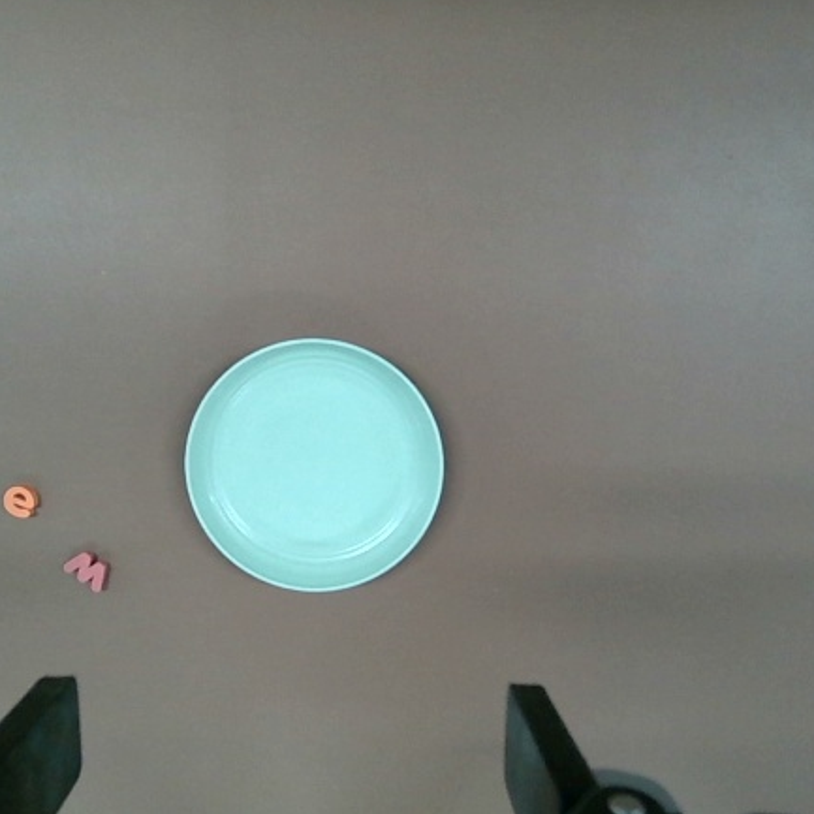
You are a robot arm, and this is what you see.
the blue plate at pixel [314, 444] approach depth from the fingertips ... 16.4 inches
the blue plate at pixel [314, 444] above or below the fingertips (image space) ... above
